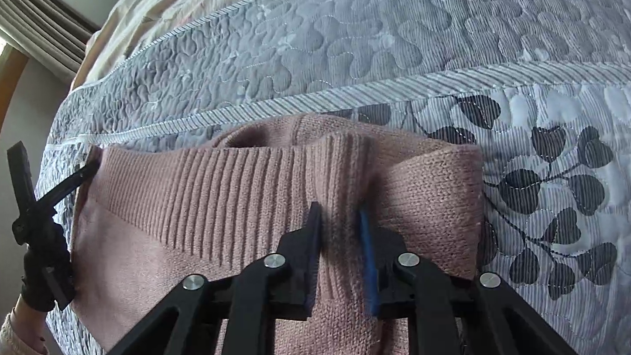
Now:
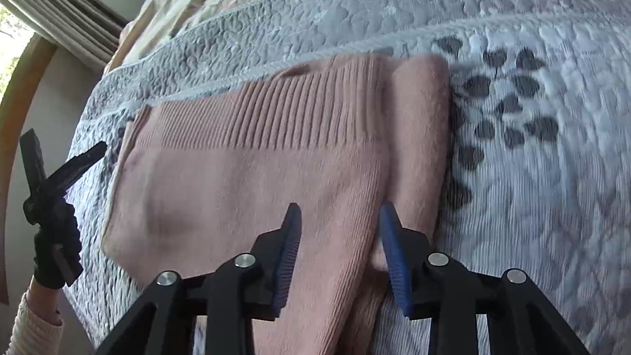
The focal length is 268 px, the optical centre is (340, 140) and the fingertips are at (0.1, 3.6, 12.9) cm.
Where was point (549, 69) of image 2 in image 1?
[617, 162]
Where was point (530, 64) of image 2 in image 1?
[595, 155]
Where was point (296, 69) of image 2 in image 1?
[249, 129]
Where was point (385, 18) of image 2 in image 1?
[378, 52]
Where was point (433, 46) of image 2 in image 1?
[454, 111]
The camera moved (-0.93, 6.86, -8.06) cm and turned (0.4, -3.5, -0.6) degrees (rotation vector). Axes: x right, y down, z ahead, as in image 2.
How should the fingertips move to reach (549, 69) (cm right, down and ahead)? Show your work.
Same point in image 1: (617, 162)
Lens distortion: too large to triangulate
Estimated depth ≈ 15.4 cm
Right of the camera ≈ 16.0 cm
Down from the camera ≈ -5.5 cm
Offset = (right, down, depth) − fingertips = (16.0, -5.5, 15.4) − (0.1, 3.6, 12.9) = (15.9, -9.1, 2.5) cm
Between the fingers? no
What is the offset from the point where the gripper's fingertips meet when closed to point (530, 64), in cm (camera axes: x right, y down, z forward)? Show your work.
Same point in image 1: (595, 155)
Lens distortion: too large to triangulate
Estimated depth ≈ 16.4 cm
Right of the camera ≈ 14.8 cm
Down from the camera ≈ -5.9 cm
Offset = (right, down, depth) − fingertips = (14.8, -5.9, 16.4) − (0.1, 3.6, 12.9) = (14.7, -9.5, 3.5) cm
Between the fingers? no
